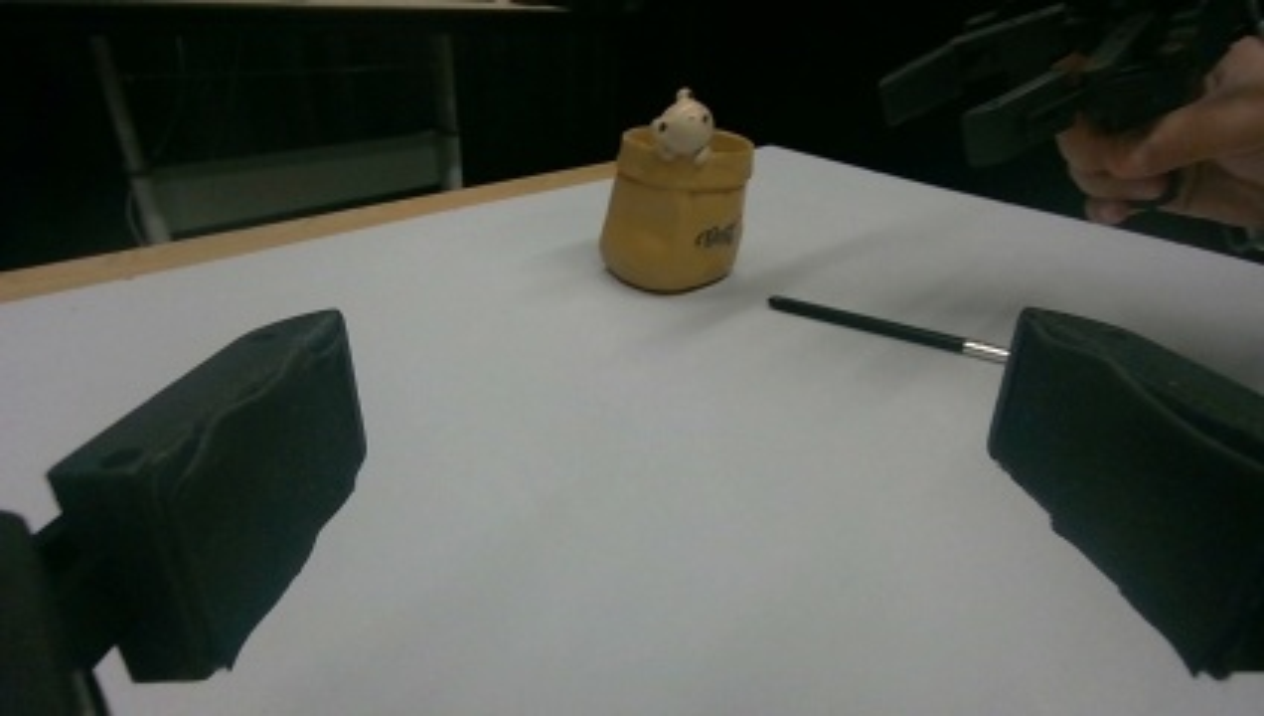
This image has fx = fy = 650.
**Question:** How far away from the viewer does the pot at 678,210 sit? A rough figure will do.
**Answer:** 0.35 m

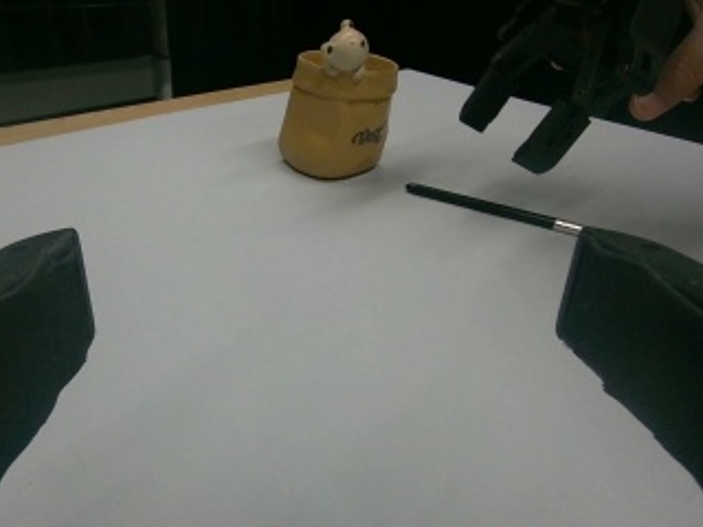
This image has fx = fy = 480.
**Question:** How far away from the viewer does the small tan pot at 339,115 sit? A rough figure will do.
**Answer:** 0.33 m

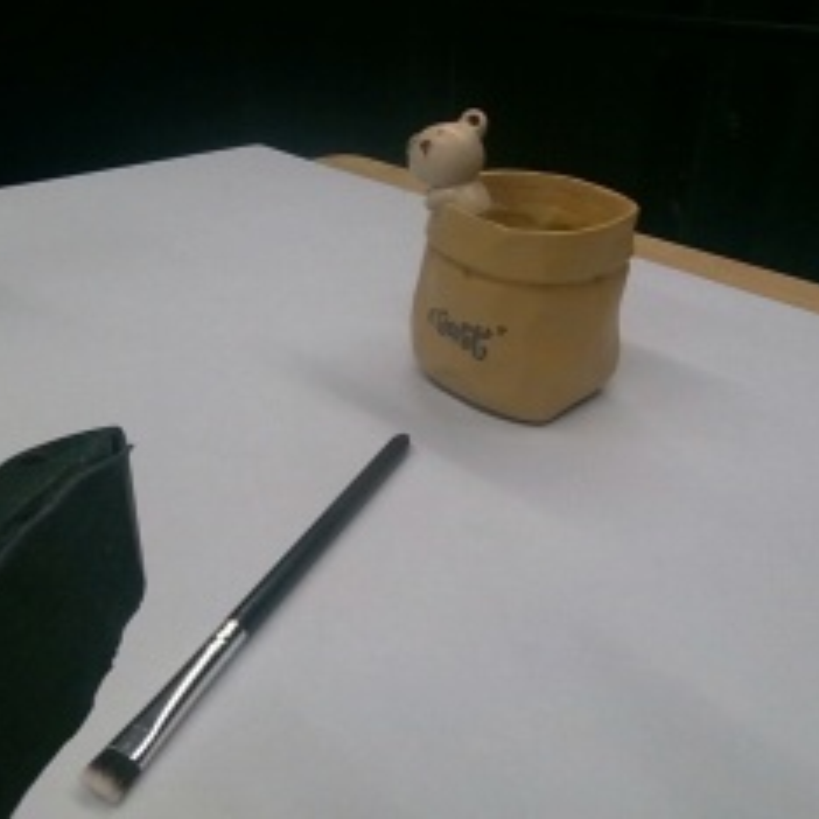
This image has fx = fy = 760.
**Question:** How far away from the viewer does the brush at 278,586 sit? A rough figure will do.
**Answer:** 0.21 m

